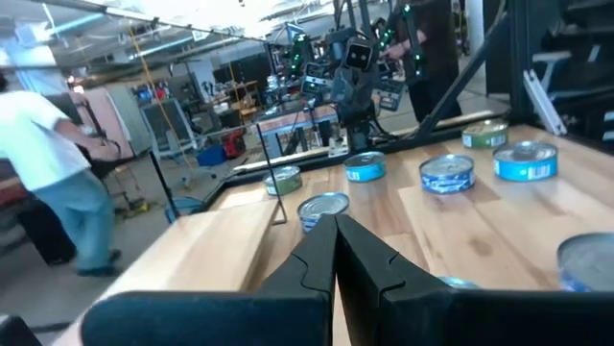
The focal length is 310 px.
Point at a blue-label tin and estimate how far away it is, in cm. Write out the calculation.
Position in the image: (366, 164)
Endpoints: (346, 170), (385, 163)
Span in the image = sqrt((385 - 346)**2 + (170 - 163)**2) = 40 px
True span ~ 7.7 cm
Distance from the camera = focal length * true span / span in the image = 310 * 7.7 / 40 = 59.7 cm
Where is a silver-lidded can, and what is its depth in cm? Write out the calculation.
Position in the image: (331, 202)
Endpoints: (300, 220), (344, 194)
Span in the image = sqrt((344 - 300)**2 + (220 - 194)**2) = 51 px
True span ~ 8.8 cm
Distance from the camera = focal length * true span / span in the image = 310 * 8.8 / 51 = 53.5 cm
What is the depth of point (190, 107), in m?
4.211
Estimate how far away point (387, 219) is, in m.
0.472
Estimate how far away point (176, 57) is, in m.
4.095
